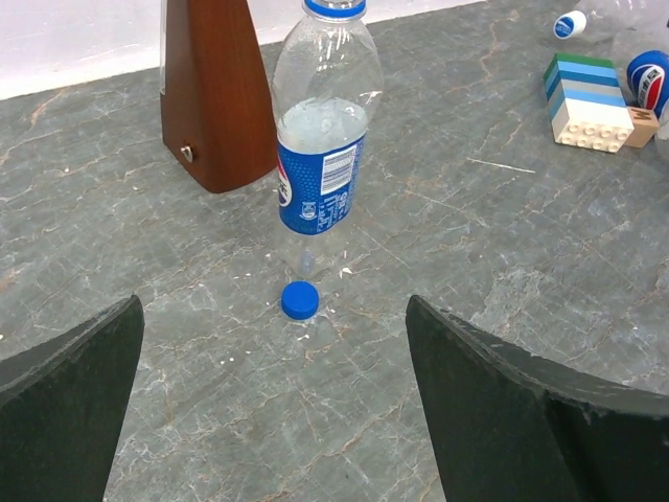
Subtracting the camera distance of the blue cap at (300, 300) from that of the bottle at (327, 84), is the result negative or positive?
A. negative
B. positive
A

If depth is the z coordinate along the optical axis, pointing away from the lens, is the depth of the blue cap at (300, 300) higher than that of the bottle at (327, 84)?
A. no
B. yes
B

